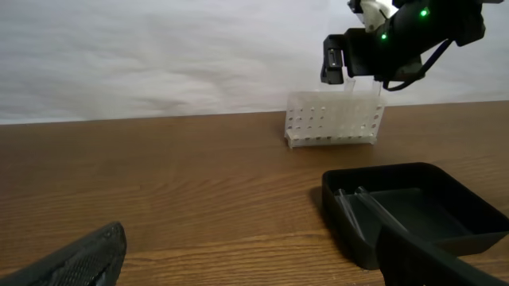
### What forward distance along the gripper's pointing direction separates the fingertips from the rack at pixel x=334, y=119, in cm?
38.2 cm

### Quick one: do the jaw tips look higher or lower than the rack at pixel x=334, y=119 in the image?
lower

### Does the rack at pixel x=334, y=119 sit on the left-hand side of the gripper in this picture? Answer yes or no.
no

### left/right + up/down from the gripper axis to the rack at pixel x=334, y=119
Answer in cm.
right by 14.6 cm, down by 9.7 cm

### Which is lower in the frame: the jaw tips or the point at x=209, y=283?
the point at x=209, y=283

